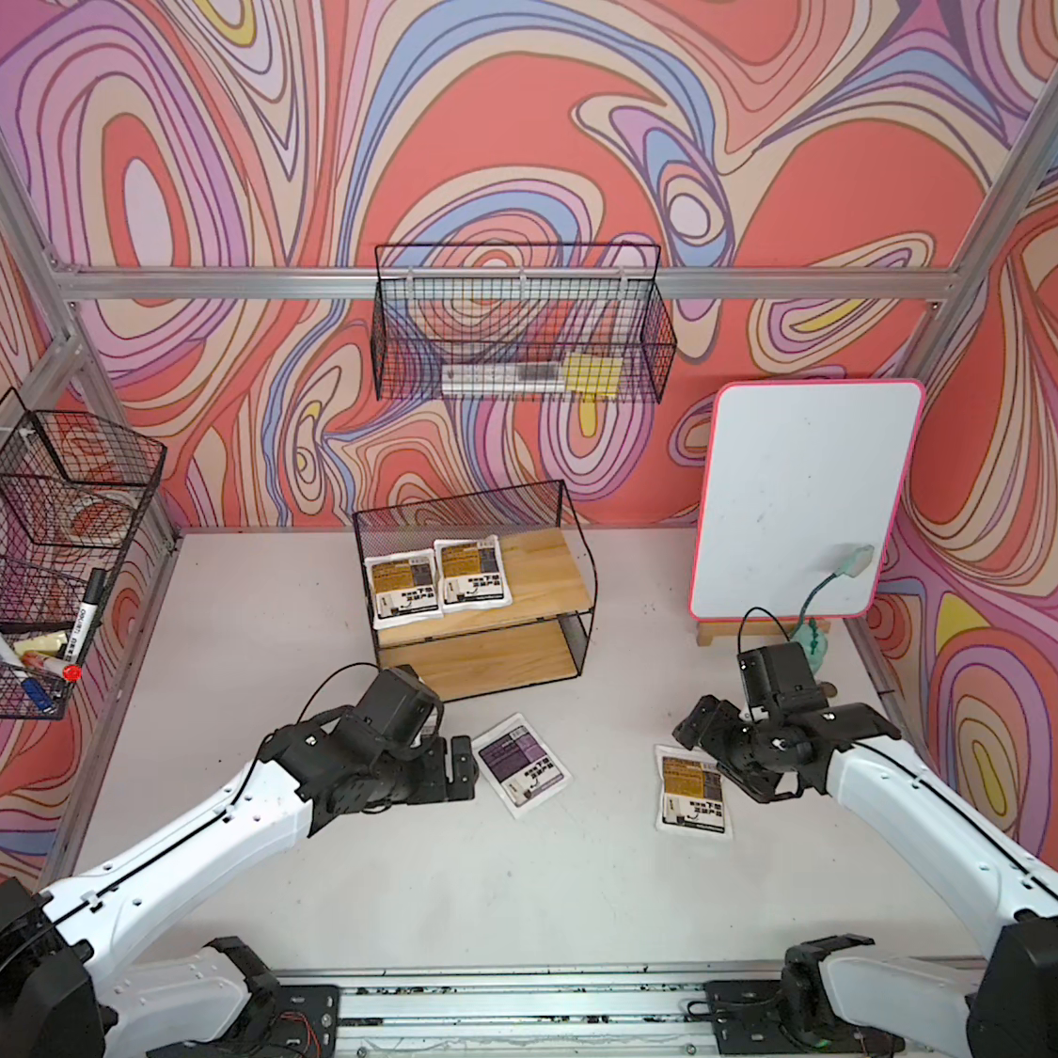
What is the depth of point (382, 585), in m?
0.920
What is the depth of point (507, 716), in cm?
98.5
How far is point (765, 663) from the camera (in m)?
0.689
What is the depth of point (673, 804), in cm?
89.4
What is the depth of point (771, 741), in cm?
64.2
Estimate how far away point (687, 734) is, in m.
0.795
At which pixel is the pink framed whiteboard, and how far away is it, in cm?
(785, 494), 96.3 cm
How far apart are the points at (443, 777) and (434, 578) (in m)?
0.305
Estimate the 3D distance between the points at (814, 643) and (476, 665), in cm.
47.6
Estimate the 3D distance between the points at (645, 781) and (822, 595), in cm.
34.9
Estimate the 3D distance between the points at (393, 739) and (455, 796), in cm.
12.8
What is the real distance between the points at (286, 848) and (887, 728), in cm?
51.2
